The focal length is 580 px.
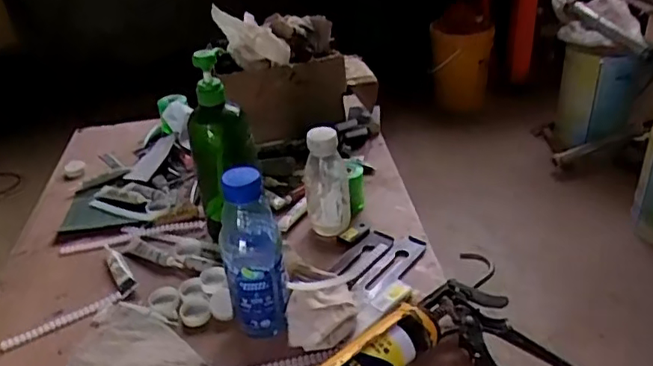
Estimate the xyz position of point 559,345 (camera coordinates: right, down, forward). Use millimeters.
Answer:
(672, 470, 1684)

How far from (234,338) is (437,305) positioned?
0.23m

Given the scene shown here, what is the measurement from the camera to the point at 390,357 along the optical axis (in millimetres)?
579

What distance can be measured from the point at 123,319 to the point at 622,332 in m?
1.56

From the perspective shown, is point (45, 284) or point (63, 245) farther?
point (63, 245)

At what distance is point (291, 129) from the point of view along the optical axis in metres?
1.09

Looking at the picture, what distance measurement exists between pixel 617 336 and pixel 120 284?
151.7 cm

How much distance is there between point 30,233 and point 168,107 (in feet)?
1.06

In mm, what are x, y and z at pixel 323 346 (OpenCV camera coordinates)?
(-3, 174, 620)

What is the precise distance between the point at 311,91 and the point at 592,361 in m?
1.18

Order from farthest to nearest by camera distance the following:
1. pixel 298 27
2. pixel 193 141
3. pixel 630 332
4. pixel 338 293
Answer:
pixel 630 332, pixel 298 27, pixel 193 141, pixel 338 293

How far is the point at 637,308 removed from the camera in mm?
1767

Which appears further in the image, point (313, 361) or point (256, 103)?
point (256, 103)

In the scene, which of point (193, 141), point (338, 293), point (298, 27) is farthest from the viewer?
point (298, 27)

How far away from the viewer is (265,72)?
1007 millimetres

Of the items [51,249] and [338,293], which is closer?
[338,293]

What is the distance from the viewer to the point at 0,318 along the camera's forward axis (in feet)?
2.29

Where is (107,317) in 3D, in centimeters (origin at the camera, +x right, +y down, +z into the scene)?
(-25.1, 15.4, 66.6)

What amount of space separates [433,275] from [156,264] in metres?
0.36

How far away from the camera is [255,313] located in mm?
618

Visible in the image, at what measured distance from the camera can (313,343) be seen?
0.62m

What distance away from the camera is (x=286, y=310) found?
639 millimetres

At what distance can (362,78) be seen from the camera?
115.9cm
